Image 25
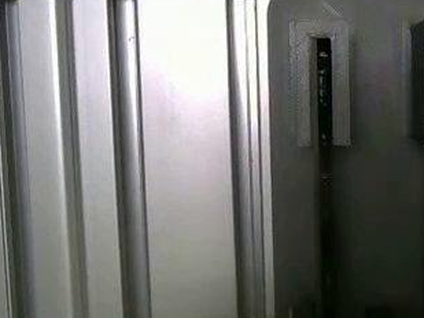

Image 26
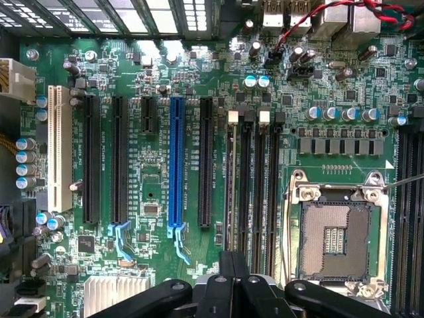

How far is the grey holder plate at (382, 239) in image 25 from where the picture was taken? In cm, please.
About 16.8 cm
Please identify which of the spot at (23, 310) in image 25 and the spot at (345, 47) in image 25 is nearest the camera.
The spot at (345, 47) in image 25
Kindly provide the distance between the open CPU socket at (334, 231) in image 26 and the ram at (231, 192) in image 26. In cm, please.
About 8.1 cm
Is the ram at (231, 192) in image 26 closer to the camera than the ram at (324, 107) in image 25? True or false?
False
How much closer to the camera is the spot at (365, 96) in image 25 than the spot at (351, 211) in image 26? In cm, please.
2.5 cm
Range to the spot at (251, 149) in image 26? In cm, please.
About 18.9 cm
